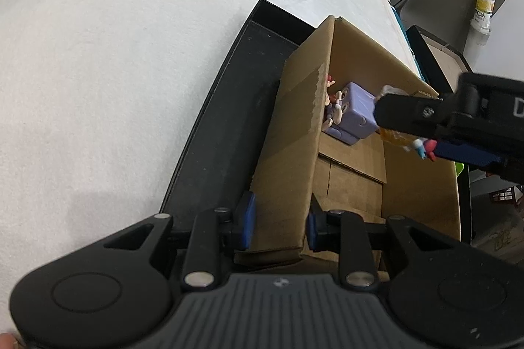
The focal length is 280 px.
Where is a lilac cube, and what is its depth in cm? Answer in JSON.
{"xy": [357, 121], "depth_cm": 25.4}
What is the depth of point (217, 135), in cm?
22.8
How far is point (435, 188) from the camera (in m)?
0.220
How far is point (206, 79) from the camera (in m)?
0.244
